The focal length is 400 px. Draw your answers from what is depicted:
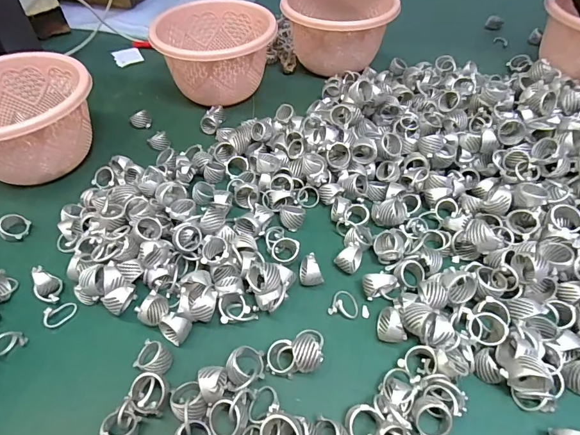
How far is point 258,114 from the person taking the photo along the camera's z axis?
0.497 metres

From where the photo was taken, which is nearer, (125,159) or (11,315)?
(11,315)

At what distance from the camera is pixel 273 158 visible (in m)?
0.399

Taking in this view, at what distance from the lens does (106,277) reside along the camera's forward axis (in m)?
0.297

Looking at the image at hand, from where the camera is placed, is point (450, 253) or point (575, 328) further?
point (450, 253)

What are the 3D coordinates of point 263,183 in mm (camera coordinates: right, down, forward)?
(-27, -34, 390)

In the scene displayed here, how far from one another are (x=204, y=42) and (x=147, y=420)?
0.465 meters

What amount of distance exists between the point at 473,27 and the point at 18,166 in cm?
68.3

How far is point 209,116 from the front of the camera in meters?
0.456

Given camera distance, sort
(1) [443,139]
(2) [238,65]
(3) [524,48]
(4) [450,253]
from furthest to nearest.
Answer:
(3) [524,48]
(2) [238,65]
(1) [443,139]
(4) [450,253]

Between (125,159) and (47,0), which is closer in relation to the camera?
(125,159)

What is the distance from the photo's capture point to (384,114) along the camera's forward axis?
1.437ft

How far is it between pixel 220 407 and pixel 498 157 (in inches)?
12.83

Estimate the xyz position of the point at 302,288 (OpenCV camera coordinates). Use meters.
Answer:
(0.010, 0.058, 0.327)

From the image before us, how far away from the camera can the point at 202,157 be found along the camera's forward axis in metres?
0.406

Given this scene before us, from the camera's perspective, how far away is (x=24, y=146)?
351 millimetres

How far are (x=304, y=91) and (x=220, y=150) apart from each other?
0.181m

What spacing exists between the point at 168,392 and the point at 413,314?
6.96 inches

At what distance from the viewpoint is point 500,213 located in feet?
1.146

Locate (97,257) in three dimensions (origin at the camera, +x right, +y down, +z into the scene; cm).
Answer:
(-15.8, 3.3, 31.6)

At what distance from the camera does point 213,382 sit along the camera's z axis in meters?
0.256

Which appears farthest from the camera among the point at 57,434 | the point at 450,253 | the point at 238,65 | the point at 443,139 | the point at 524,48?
the point at 524,48

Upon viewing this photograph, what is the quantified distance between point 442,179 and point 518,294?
0.395ft
